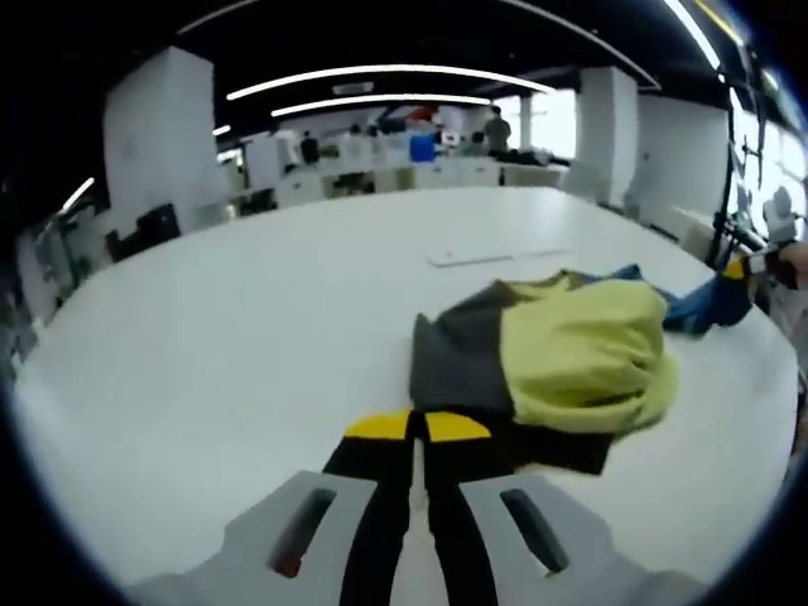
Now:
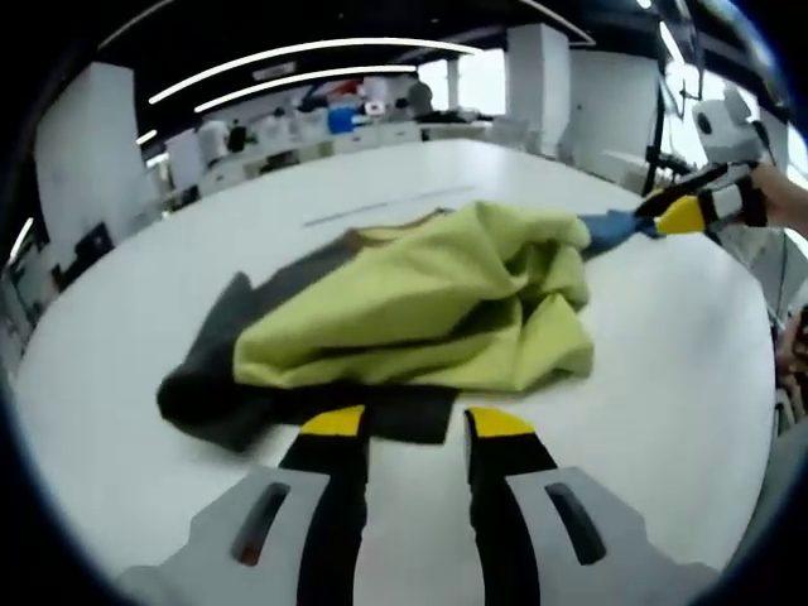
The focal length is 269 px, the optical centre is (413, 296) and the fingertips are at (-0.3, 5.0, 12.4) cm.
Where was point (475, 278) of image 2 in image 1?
[633, 345]
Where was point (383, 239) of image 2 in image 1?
[532, 296]
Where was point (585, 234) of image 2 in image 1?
[665, 308]
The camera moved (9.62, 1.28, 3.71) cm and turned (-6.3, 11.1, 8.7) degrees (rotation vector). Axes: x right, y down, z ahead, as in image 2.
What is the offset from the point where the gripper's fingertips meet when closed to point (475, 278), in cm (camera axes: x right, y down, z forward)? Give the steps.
Same point in image 1: (633, 345)
Lens distortion: too large to triangulate
Depth by eye ≈ 13.5 cm
Right of the camera = (x − centre x) × depth / focal length = (475 − 413) × 13.5 / 269 = 3.1 cm
Down from the camera = (y − centre y) × depth / focal length = (278 − 296) × 13.5 / 269 = -0.9 cm
Offset = (right, down, depth) − fingertips = (3.1, -0.9, 13.5) − (-0.3, 5.0, 12.4) = (3.4, -5.9, 1.1) cm
If I closed now, would that point be between the fingertips? no
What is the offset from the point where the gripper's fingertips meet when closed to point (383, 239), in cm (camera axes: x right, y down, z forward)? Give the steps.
Same point in image 1: (532, 296)
Lens distortion: too large to triangulate
Depth by eye ≈ 27.1 cm
Right of the camera ≈ -3.1 cm
Down from the camera ≈ -5.9 cm
Offset = (right, down, depth) − fingertips = (-3.1, -5.9, 27.1) − (-0.3, 5.0, 12.4) = (-2.8, -10.9, 14.7) cm
If I closed now, would that point be between the fingertips? no
